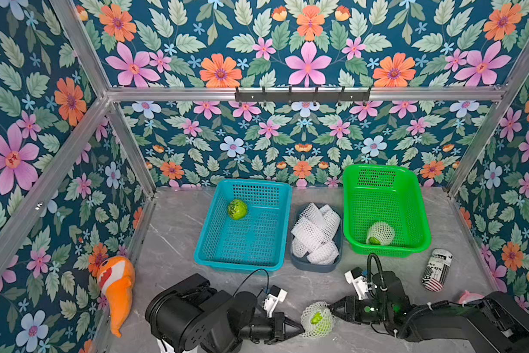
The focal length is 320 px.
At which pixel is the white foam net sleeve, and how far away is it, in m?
(385, 233), 0.999 m
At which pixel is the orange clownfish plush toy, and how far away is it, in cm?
(116, 276), 90.1 cm
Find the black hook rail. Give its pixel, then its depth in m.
(264, 96), 0.939 m
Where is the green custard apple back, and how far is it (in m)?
(238, 210), 1.087 m
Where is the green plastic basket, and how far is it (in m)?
(384, 213), 1.137 m
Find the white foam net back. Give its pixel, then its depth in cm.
(314, 232), 102.8 cm
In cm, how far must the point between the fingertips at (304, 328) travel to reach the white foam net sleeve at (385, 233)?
39.1
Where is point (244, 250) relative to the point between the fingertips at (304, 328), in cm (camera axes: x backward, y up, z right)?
-18.8, 19.4, -18.8
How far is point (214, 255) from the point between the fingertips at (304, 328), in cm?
37.2
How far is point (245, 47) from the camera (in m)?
0.86
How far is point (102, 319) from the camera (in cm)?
95.1
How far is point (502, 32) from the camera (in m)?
0.84
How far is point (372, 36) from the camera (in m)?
0.84
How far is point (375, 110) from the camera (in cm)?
101.3
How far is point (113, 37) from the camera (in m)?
0.84
